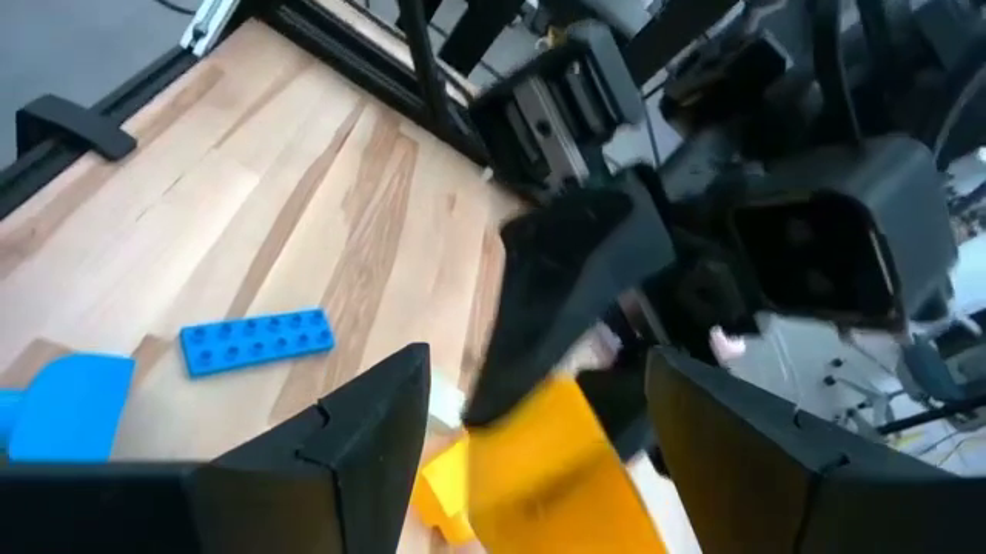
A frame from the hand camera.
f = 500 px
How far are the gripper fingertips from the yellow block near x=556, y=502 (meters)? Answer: 0.028 m from the fingertips.
